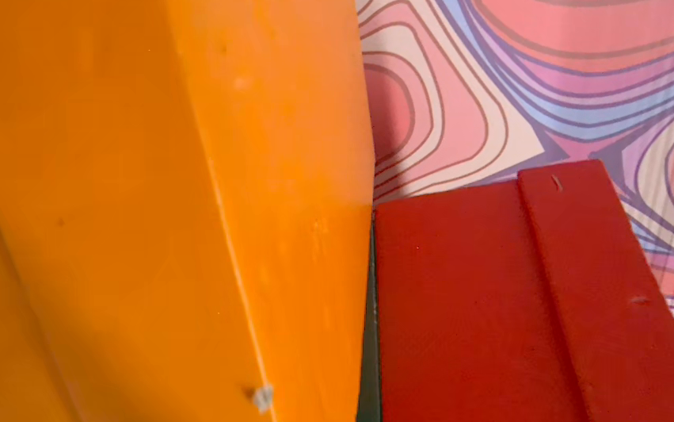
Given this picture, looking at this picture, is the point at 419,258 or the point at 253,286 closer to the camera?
the point at 253,286

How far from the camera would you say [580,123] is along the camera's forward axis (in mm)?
504

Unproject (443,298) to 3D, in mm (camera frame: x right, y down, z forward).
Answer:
(51, 43, 290)

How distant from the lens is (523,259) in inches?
11.79

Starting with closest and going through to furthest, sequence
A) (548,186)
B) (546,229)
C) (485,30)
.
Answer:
(546,229) < (548,186) < (485,30)

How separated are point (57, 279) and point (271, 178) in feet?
0.135

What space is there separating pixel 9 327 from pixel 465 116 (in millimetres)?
451

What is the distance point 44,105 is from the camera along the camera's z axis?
0.202 ft

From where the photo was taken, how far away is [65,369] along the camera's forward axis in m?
0.080

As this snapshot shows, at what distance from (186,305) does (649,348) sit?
0.758ft

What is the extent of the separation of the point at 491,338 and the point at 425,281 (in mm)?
45

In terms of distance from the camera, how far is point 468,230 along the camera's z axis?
321mm

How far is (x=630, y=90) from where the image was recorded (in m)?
0.490

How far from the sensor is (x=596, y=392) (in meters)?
0.239

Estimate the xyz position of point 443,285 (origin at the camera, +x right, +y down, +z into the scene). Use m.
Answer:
(0.052, 0.038, 0.296)

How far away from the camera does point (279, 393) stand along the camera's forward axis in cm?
8.6

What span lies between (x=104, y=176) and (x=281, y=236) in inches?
1.58

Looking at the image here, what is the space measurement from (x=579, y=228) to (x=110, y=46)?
28.2cm

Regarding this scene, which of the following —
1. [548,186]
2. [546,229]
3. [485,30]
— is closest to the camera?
[546,229]

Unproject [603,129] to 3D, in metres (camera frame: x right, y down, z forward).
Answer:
(0.201, -0.055, 0.507)

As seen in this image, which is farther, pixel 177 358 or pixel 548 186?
pixel 548 186

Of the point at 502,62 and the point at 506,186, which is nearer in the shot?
the point at 506,186

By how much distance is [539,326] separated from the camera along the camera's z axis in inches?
10.63
